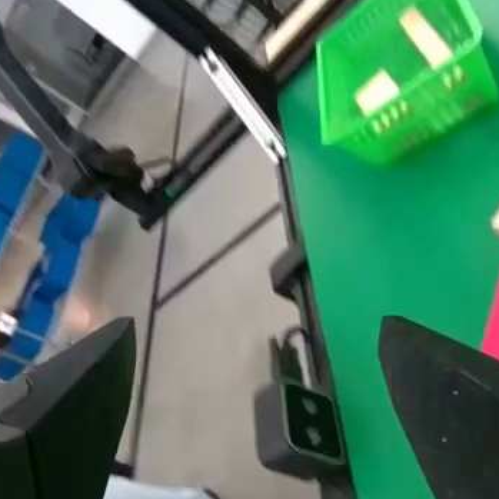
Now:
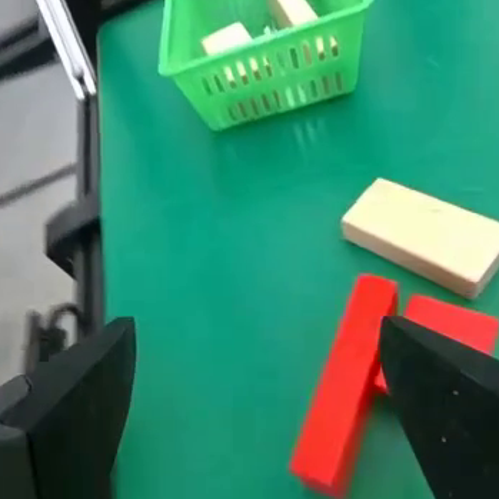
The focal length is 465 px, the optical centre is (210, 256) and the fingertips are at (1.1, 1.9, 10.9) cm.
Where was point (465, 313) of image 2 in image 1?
out of view
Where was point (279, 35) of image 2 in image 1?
[409, 86]
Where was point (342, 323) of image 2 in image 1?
[492, 313]
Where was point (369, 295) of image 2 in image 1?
out of view
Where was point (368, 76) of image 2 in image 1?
out of view
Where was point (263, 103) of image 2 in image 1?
[416, 133]
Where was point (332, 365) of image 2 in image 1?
[484, 346]
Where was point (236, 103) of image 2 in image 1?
[392, 140]
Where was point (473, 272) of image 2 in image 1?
out of view
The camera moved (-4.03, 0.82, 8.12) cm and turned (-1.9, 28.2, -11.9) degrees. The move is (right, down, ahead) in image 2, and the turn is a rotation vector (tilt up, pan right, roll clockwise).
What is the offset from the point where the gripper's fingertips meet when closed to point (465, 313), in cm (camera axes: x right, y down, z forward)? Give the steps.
Match in image 1: out of view, so can't triangulate
Estimated depth ≈ 15.9 cm
Right of the camera = (x - centre x) * depth / focal length = (465 - 210) * 15.9 / 465 = 8.7 cm
Down from the camera = (y - centre y) * depth / focal length = (313 - 256) * 15.9 / 465 = 1.9 cm
From the fingertips = (right, down, depth) - fingertips = (8.7, 1.9, 15.9) - (1.1, 1.9, 10.9) = (7.6, 0.0, 5.0) cm
If I closed now, would that point be between the fingertips? no
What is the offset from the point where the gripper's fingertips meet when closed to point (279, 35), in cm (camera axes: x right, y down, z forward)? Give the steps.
Match in image 1: (409, 86)
Lens distortion: small
Corrected for the turn = (409, 86) rotated by (1.9, -28.2, 11.9) degrees = (201, 103)
Parallax in x = 201 - 279 = -78 px
Pixels from centre = 201 - 210 = -9 px
Depth = (focal length * move right - pixels from centre * move ahead) / parallax = (465 * (-4.03) - (-9) * 8.12) / (-78) = (-1873.95 - (-73.08)) / (-78) = -1800.87 / (-78) = 23.1 cm
Right of the camera = (x - centre x) * depth / focal length = (279 - 210) * 23.1 / 465 = 3.4 cm
Down from the camera = (y - centre y) * depth / focal length = (35 - 256) * 23.1 / 465 = -11.0 cm
From the fingertips = (right, down, depth) - fingertips = (3.4, -11.0, 23.1) - (1.1, 1.9, 10.9) = (2.3, -12.9, 12.2) cm
If I closed now, would that point be between the fingertips? no
